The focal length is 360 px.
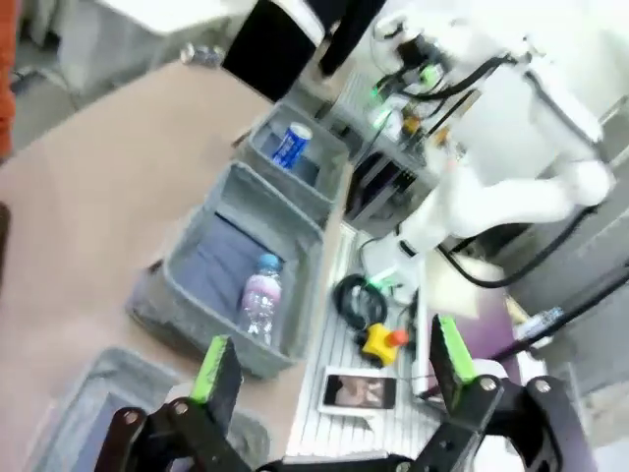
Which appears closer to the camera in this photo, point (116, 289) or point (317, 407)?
point (116, 289)

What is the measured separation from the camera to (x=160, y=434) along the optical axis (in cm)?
8.8

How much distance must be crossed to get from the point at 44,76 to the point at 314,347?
7.376 feet

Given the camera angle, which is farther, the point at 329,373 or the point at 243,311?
the point at 329,373

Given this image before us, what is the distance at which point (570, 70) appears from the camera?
2294 millimetres

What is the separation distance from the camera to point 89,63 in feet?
5.089

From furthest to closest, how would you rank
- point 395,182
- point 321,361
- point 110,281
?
point 395,182 > point 321,361 > point 110,281

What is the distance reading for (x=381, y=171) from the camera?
2.213 metres

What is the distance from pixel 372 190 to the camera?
7.299ft

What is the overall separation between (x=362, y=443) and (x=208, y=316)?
1.643ft

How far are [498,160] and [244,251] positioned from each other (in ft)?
10.479

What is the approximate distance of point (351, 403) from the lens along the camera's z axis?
66.1 centimetres

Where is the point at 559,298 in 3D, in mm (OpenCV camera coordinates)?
(1970, 459, 2371)

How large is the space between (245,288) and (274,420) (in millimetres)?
203

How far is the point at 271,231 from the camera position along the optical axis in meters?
0.641

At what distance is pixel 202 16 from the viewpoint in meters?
1.126

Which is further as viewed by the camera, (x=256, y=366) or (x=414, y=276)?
(x=414, y=276)

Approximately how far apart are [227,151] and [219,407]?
27.68 inches

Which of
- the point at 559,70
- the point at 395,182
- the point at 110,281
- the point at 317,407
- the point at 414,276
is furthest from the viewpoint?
the point at 559,70

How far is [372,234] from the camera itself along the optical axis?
2615mm

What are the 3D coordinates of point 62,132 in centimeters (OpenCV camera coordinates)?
(-44.6, -19.3, 49.9)

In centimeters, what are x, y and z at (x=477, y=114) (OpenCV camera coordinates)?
(145.0, -113.2, 282.3)

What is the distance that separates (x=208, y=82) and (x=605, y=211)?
2975 millimetres
